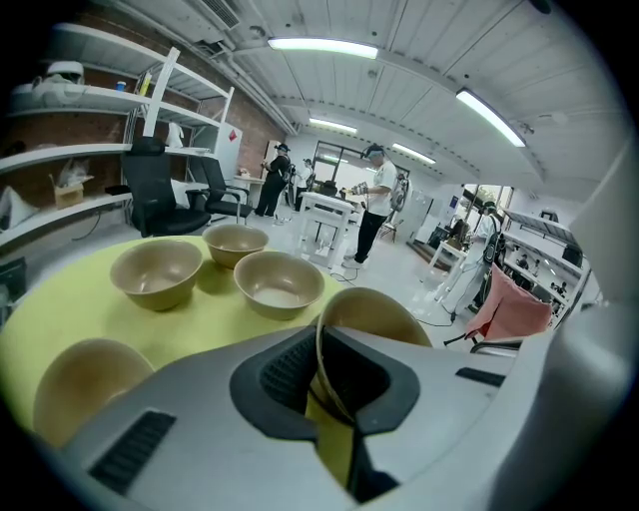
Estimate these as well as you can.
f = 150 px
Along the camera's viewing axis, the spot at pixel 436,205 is 4.42 m out.
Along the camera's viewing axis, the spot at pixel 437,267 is 3.47 m out.
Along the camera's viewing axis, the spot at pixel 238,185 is 2.63 m out.
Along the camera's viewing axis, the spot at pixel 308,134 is 4.42 m out.
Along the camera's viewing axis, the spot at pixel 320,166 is 4.84 m out.
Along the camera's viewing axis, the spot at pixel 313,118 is 3.14 m out.
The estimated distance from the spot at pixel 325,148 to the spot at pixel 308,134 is 0.80 m.
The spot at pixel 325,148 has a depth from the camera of 4.59 m.
